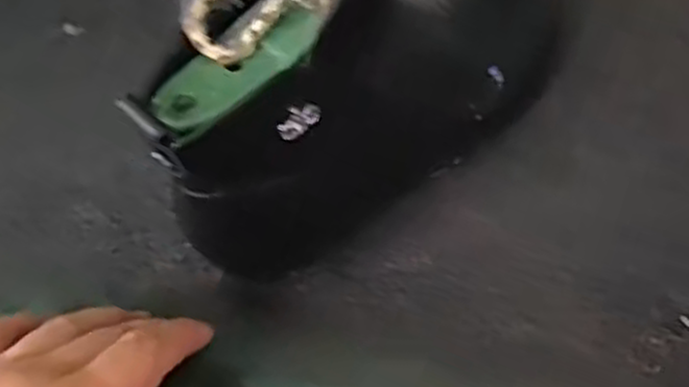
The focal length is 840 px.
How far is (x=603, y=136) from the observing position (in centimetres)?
44.0

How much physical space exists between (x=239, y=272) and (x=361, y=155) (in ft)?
0.245

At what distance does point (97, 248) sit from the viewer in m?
0.417

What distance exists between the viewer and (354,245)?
0.397m

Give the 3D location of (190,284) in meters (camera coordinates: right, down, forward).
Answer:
(-0.074, 0.043, 0.406)

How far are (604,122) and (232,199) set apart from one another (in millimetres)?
214

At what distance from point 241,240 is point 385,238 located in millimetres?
80

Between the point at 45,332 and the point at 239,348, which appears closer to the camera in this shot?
the point at 45,332

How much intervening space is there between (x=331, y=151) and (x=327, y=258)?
5.6 centimetres

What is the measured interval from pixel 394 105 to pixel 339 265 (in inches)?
3.12

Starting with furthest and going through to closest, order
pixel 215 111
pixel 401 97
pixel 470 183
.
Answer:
pixel 470 183 > pixel 401 97 > pixel 215 111

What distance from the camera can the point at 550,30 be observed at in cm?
45.3

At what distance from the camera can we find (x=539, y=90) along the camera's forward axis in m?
0.450

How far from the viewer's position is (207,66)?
1.064 ft

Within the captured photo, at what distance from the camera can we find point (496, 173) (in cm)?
42.3

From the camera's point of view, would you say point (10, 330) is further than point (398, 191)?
No

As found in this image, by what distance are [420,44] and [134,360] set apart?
18.1 centimetres

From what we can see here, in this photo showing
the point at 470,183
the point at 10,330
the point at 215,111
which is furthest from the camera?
the point at 470,183

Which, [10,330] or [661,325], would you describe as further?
[661,325]

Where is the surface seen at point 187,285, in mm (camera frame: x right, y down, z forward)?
(-75, 44, 406)

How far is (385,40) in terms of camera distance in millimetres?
357

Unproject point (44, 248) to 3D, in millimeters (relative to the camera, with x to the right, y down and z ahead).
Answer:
(-149, 27, 422)

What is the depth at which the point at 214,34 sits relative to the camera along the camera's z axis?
1.091 ft
